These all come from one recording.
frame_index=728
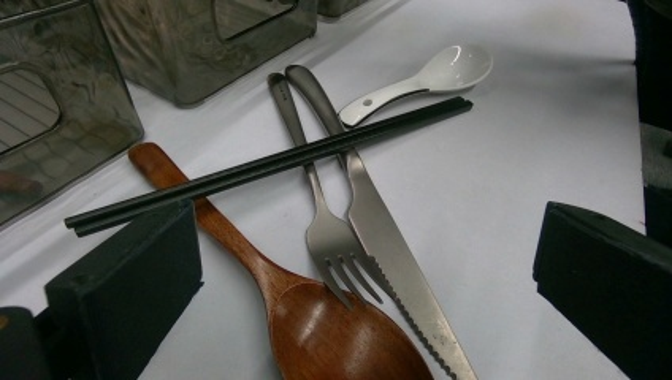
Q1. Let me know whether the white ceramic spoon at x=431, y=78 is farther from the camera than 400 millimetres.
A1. no

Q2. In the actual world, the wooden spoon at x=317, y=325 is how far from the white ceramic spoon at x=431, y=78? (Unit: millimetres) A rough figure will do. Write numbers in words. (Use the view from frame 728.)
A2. one hundred ninety-six millimetres

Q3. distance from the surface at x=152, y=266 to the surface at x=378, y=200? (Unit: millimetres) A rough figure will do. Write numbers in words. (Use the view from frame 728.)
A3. one hundred twenty-five millimetres

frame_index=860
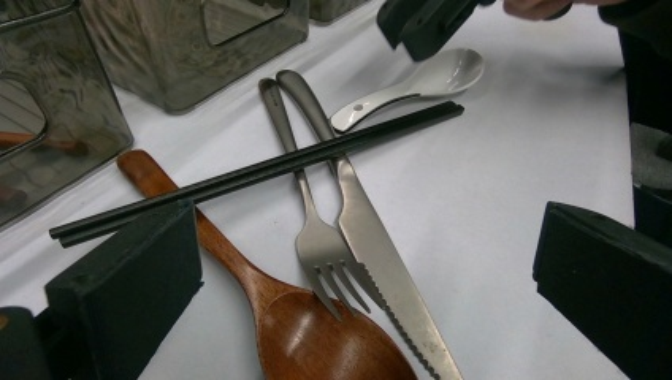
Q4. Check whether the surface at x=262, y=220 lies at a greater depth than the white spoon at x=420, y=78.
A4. no

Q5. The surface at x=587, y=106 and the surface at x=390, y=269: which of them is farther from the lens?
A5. the surface at x=587, y=106

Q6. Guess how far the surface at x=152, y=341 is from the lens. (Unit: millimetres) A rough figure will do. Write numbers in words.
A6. sixty-nine millimetres

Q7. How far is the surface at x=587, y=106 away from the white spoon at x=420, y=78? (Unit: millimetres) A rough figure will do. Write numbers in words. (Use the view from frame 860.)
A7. one hundred thirty-six millimetres

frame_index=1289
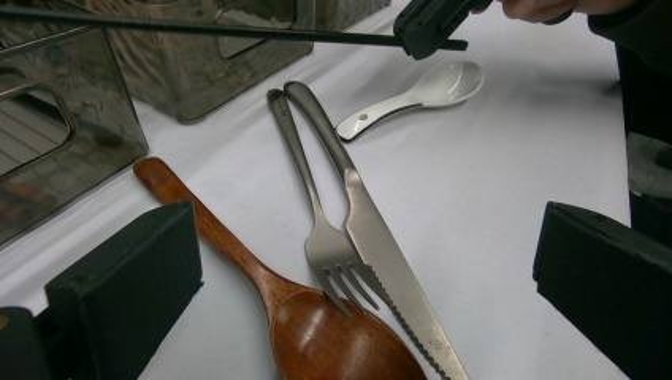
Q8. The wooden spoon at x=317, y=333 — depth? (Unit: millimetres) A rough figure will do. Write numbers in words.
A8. one hundred thirty millimetres

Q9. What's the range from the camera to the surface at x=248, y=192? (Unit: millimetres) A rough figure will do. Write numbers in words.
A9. one hundred eighty-nine millimetres

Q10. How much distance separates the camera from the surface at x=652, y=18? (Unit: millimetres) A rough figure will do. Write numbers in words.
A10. two hundred twenty-six millimetres

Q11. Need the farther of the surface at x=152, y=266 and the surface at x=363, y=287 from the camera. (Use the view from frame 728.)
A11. the surface at x=363, y=287

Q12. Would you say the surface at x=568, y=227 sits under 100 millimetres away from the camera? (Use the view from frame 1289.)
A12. yes

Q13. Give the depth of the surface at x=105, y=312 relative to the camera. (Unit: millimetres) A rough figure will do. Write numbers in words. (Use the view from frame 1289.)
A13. fifty-four millimetres

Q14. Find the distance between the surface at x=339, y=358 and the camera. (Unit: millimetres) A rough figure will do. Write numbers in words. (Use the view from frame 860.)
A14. one hundred twenty millimetres

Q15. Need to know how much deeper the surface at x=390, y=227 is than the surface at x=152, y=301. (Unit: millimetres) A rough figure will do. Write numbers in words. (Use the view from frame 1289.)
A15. one hundred fifteen millimetres

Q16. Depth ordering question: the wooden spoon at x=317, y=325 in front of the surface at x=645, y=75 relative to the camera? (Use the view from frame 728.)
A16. yes

